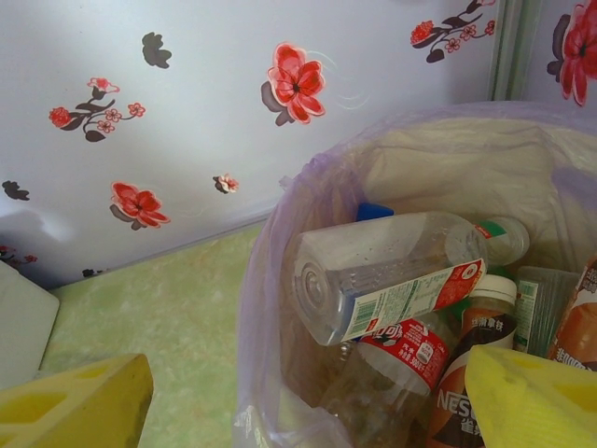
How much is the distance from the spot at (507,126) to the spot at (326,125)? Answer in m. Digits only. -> 0.325
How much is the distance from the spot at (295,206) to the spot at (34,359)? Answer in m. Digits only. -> 0.628
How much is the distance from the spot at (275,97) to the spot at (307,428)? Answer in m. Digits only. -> 0.422
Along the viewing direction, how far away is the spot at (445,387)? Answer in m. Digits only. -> 0.244
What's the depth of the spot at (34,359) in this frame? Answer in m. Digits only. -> 0.614
